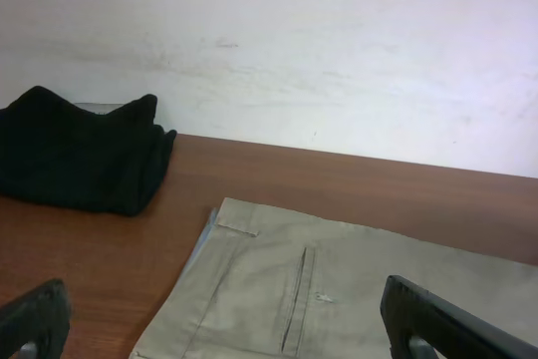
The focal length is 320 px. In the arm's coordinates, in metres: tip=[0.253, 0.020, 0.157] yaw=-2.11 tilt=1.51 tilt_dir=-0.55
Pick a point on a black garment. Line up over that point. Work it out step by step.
Black garment: pixel (51, 154)
Where the gripper would land: below the image
Offset right in the image ≈ -0.234 m
Offset up in the image ≈ 0.345 m
Image right, in the arm's axes = (cos(yaw), sin(yaw)) = (cos(-2.11), sin(-2.11)) = (-0.513, -0.858)
Image up, in the arm's axes = (-sin(yaw), cos(yaw)) = (0.858, -0.513)
Move = offset right × image right + offset up × image up = -0.234 × (-0.513, -0.858) + 0.345 × (0.858, -0.513) = (0.416, 0.024) m
New position = tip + move = (0.253, 0.020) + (0.416, 0.024) = (0.669, 0.044) m
Distance to move = √(0.416² + 0.024²) = 0.417 m
Lined up already (within 0.02 m)? 0.417 ≥ 0.02, so no
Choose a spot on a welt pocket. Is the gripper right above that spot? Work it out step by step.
Welt pocket: pixel (292, 334)
Where the gripper would land: below the image
Offset right in the image ≈ 0.076 m
Offset up in the image ≈ 0.110 m
Image right, in the arm's axes = (cos(yaw), sin(yaw)) = (cos(-2.11), sin(-2.11)) = (-0.513, -0.858)
Image up, in the arm's axes = (-sin(yaw), cos(yaw)) = (0.858, -0.513)
Move = offset right × image right + offset up × image up = 0.076 × (-0.513, -0.858) + 0.110 × (0.858, -0.513) = (0.055, -0.122) m
New position = tip + move = (0.253, 0.020) + (0.055, -0.122) = (0.308, -0.102) m
Distance to move = √(0.055² + (-0.122)²) = 0.134 m
Lined up (within 0.02 m)? 0.134 ≥ 0.02, so no
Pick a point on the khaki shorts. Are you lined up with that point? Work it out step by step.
Khaki shorts: pixel (277, 294)
Where the gripper would land: below the image
Offset right in the image ≈ 0.070 m
Offset up in the image ≈ 0.152 m
Image right, in the arm's axes = (cos(yaw), sin(yaw)) = (cos(-2.11), sin(-2.11)) = (-0.513, -0.858)
Image up, in the arm's axes = (-sin(yaw), cos(yaw)) = (0.858, -0.513)
Move = offset right × image right + offset up × image up = 0.070 × (-0.513, -0.858) + 0.152 × (0.858, -0.513) = (0.095, -0.138) m
New position = tip + move = (0.253, 0.020) + (0.095, -0.138) = (0.348, -0.118) m
Distance to move = √(0.095² + (-0.138)²) = 0.168 m
Lined up (within 0.02 m)? 0.168 ≥ 0.02, so no
